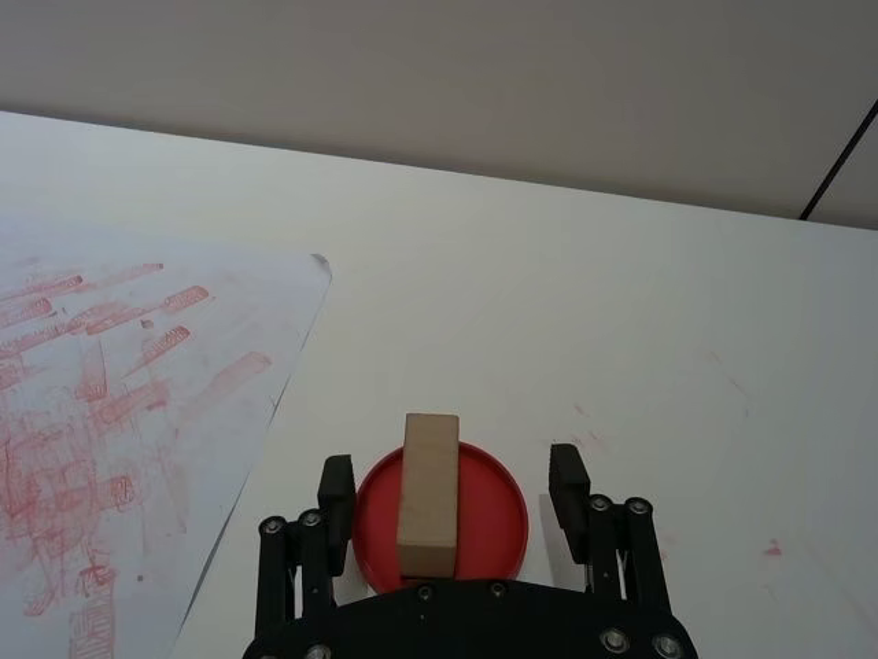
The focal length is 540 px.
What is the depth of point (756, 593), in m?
0.211
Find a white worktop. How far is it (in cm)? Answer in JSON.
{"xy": [657, 316], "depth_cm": 27.4}
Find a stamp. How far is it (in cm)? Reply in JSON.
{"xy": [430, 479], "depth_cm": 17.5}
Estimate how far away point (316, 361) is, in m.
0.249
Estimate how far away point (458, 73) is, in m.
0.306
